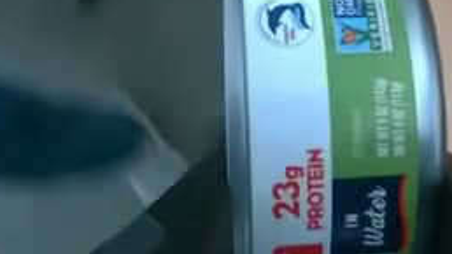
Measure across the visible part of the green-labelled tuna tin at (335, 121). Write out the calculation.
Actual span: about 3.4 cm
Edge pixels: (224, 126), (443, 118)
Span in the image = sqrt((443 - 224)^2 + (126 - 118)^2) = 219 px
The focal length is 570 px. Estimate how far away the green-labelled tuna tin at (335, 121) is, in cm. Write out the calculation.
Depth = focal length * actual span / span in the image = 570 * 3.4 / 219 = 8.8 cm
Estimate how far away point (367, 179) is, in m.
0.085
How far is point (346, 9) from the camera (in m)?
0.091
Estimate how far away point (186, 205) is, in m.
0.076
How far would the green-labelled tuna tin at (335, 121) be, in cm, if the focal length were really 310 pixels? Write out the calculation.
Depth = focal length * actual span / span in the image = 310 * 3.4 / 219 = 4.8 cm
